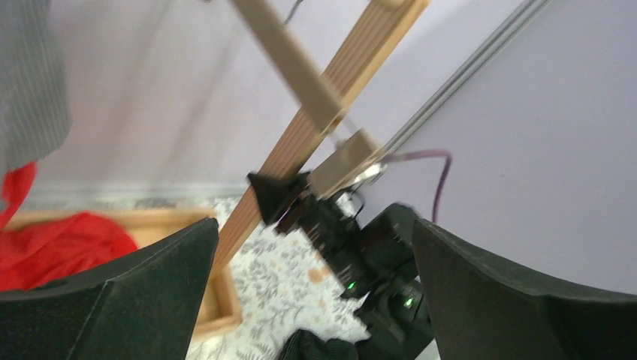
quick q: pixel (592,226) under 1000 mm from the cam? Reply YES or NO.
YES
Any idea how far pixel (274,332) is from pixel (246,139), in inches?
approx. 15.5 in
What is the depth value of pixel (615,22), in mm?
approx. 605 mm
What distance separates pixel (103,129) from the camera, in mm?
approx. 505 mm
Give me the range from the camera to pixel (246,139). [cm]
approx. 68.3 cm
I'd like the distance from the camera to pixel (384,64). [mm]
approx. 682 mm
